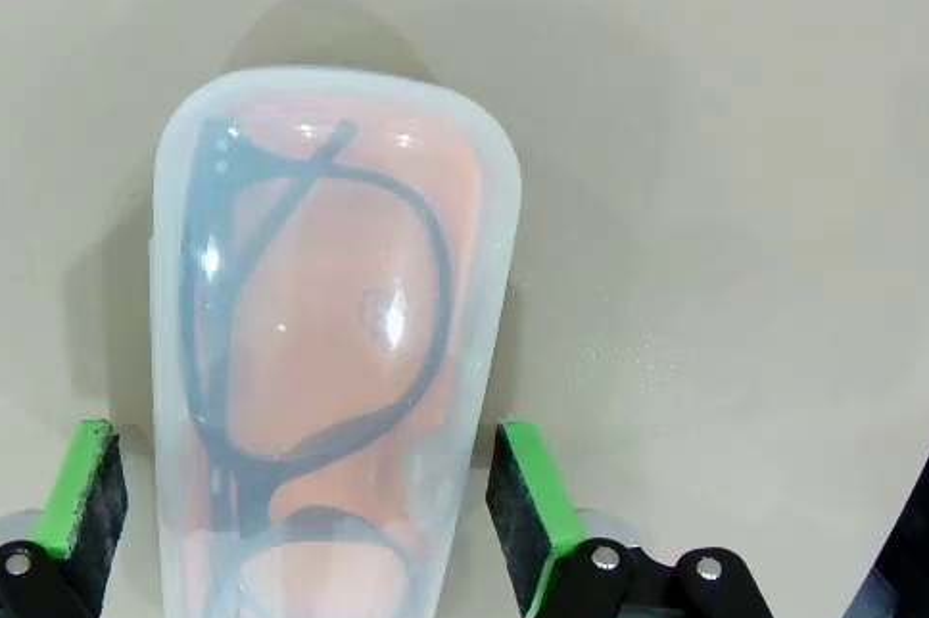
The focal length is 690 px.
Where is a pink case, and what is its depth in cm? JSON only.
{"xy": [323, 354], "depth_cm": 12.5}
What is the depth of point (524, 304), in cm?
14.4
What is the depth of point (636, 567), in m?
0.093
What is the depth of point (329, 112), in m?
0.120
